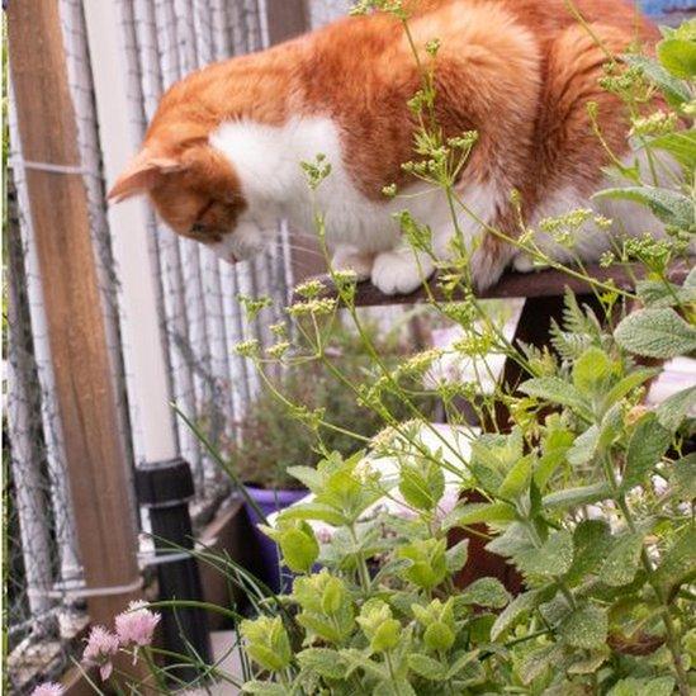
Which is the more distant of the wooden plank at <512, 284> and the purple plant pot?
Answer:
the purple plant pot
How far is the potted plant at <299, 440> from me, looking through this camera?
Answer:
2.82 m
